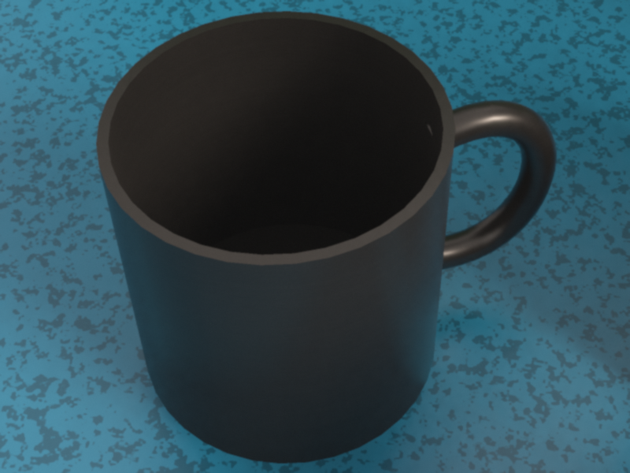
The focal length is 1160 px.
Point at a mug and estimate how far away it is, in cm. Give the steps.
Location: (292, 180)
Opposite edges: (162, 403), (396, 40)
Apparent size = √((396 − 162)² + (403 − 40)²) = 432 px
True size ≈ 12.4 cm
Distance = focal length × true size / apparent size = 1160 × 12.4 / 432 = 33.3 cm
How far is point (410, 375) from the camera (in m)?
0.327
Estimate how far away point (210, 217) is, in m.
0.369
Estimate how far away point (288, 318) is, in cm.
27.8
